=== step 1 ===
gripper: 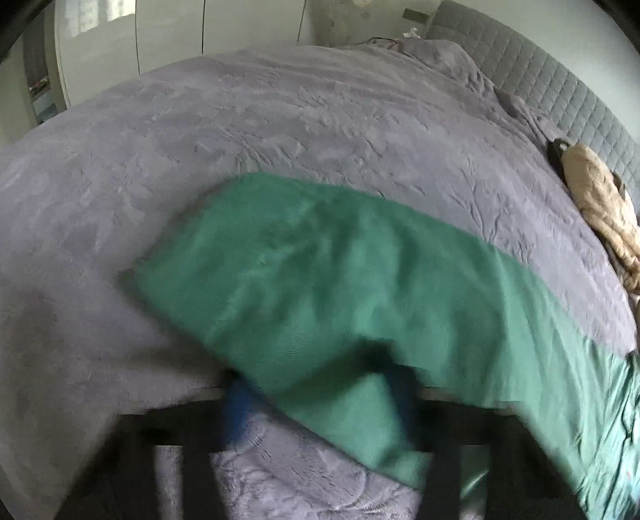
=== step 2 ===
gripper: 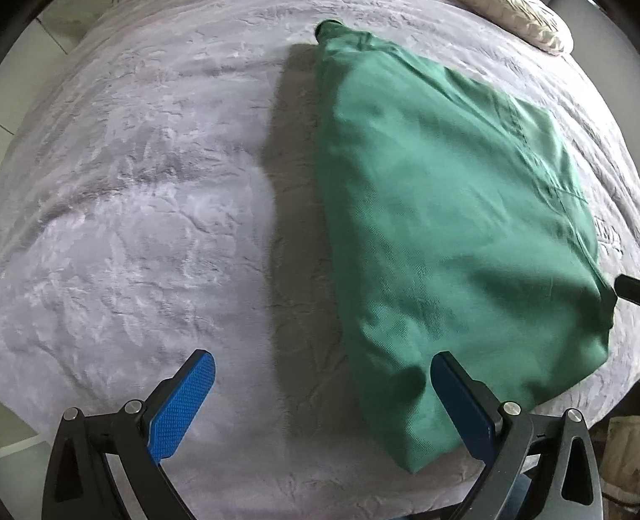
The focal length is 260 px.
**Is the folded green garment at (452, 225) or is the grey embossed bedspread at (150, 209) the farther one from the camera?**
the grey embossed bedspread

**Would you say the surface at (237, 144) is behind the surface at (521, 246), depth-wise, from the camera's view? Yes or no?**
yes

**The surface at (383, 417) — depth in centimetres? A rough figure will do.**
approx. 11 centimeters

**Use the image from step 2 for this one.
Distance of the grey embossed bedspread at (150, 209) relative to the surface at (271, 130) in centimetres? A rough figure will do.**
approx. 12 centimeters

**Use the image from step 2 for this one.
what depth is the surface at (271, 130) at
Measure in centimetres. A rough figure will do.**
approx. 21 centimeters

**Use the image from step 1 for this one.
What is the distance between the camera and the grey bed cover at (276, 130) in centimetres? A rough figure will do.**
approx. 22 centimeters

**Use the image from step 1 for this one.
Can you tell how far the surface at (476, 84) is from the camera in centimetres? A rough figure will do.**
approx. 71 centimeters

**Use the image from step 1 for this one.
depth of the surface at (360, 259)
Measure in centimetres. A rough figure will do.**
approx. 15 centimeters

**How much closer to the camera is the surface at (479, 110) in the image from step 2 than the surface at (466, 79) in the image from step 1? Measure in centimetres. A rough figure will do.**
56 centimeters

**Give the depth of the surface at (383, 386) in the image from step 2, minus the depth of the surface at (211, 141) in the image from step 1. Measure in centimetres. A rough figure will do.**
-9 centimeters

